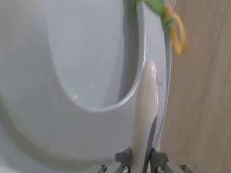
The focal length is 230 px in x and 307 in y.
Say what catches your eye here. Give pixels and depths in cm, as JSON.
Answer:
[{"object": "cream handle", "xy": [144, 98], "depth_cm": 21.1}]

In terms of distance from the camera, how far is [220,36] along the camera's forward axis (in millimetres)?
831

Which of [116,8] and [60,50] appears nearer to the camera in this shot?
[60,50]

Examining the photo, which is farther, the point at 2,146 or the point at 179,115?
the point at 179,115

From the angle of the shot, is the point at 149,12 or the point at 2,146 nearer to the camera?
the point at 2,146

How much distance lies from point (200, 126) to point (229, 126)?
100 mm

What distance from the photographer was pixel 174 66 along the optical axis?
93.8 cm

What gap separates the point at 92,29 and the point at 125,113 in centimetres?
14.6

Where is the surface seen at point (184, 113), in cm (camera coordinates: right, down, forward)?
(24.9, 7.3, 81.9)

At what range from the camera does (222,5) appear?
0.88m

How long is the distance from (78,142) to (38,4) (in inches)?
6.69

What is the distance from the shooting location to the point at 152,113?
0.21 m

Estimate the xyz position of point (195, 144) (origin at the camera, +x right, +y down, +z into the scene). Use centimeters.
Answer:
(26.3, 14.4, 74.5)

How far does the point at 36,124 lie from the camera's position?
0.34 meters

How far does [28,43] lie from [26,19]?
2.4cm

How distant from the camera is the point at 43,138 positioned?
35.1 centimetres

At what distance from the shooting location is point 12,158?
0.35 metres

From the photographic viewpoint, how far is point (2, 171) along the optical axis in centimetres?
34.2
